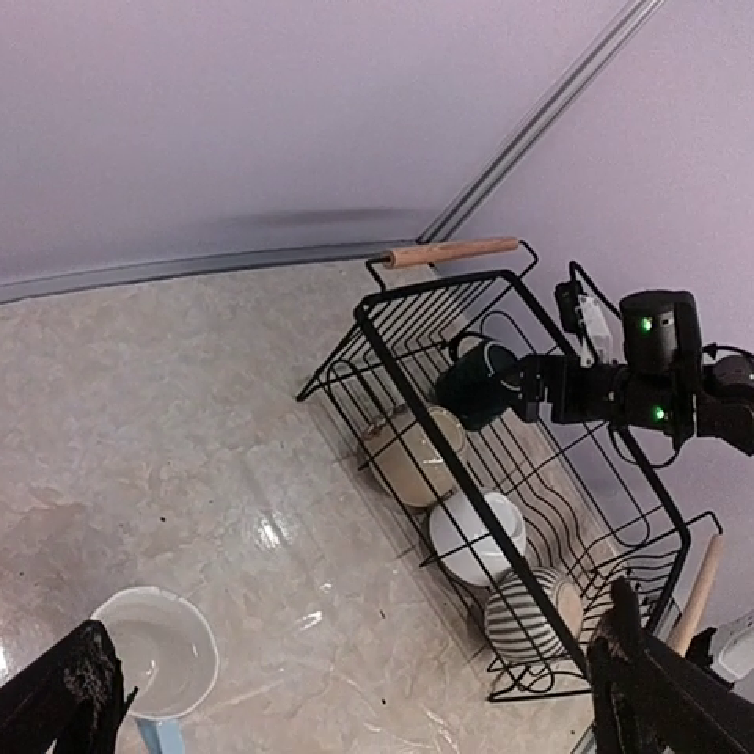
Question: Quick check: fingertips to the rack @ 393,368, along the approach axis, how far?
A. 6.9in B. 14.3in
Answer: B

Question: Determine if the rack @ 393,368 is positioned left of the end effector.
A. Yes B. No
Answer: B

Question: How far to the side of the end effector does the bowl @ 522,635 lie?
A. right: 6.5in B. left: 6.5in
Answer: A

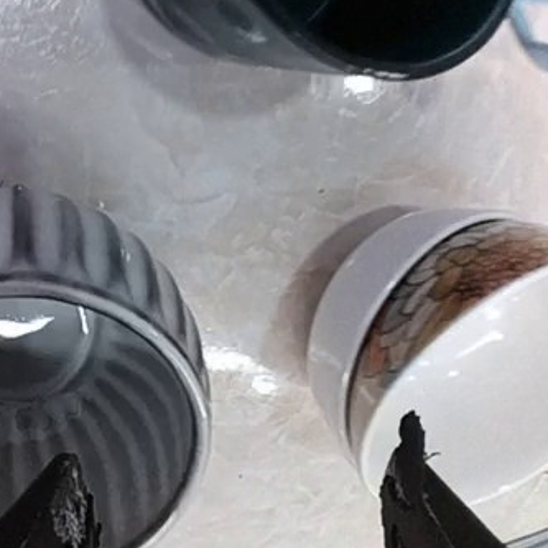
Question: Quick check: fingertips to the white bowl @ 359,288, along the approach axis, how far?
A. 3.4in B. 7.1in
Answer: A

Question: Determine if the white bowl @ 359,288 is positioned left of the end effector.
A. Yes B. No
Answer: B

